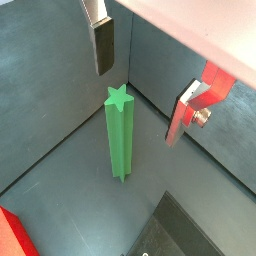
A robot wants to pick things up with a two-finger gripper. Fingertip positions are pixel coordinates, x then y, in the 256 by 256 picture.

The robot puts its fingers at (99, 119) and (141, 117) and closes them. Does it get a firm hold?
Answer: Yes

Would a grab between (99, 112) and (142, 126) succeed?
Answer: Yes

